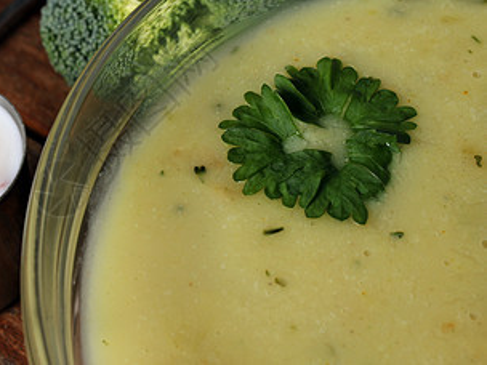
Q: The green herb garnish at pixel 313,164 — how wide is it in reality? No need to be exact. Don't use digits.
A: Five centimetres
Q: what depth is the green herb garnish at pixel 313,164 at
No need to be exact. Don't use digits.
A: Thirty-five centimetres
